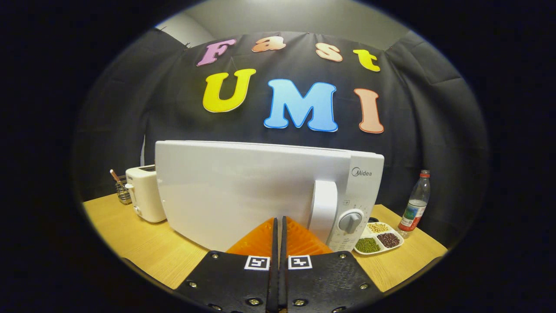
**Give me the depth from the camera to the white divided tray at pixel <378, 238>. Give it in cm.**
Roughly 24.3 cm.

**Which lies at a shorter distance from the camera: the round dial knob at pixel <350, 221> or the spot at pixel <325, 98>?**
The round dial knob at pixel <350, 221>.

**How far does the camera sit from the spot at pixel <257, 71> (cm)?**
Roughly 62.5 cm.

